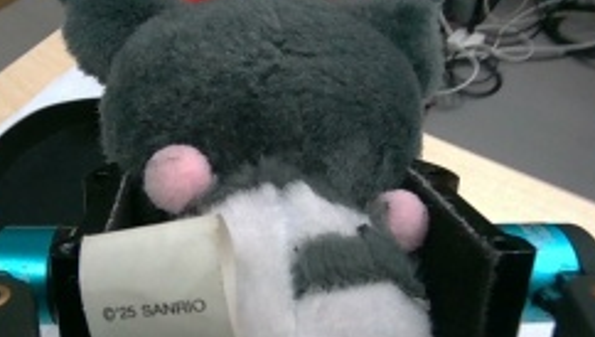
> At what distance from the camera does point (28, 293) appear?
That's 7 centimeters.
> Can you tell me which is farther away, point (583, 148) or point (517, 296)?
That would be point (583, 148).
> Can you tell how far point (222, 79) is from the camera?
The camera is 7 centimeters from point (222, 79).
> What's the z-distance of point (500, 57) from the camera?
Depth: 139 centimeters.
